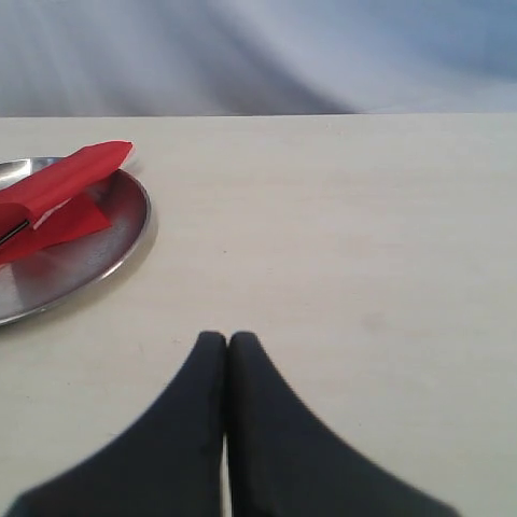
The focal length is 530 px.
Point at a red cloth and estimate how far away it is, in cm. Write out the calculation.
Position in the image: (50, 198)
Edge pixels: (27, 178), (50, 245)
Span in pixels = √((50 − 27)² + (245 − 178)²) = 71 px
True span ≈ 6.8 cm
Distance = focal length × true span / span in pixels = 530 × 6.8 / 71 = 50.8 cm
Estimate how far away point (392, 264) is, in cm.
42.5
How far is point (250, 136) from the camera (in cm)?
64.6
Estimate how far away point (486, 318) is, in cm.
37.1
